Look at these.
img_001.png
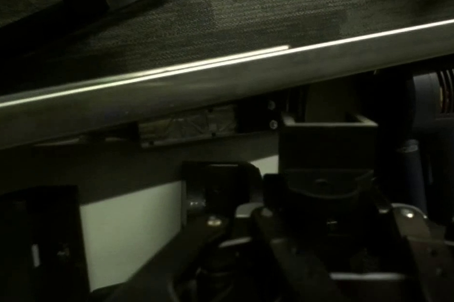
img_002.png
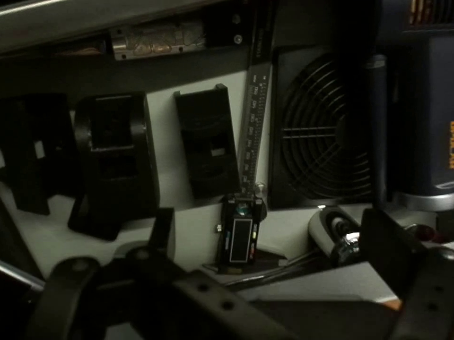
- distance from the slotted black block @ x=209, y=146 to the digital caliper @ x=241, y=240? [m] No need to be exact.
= 0.09
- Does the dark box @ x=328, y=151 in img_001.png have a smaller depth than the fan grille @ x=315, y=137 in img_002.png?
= Yes.
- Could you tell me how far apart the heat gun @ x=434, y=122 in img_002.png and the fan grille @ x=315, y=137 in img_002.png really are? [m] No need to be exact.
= 0.08
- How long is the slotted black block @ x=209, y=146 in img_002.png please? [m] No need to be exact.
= 0.07
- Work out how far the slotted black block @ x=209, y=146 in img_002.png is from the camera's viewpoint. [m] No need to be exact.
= 0.24
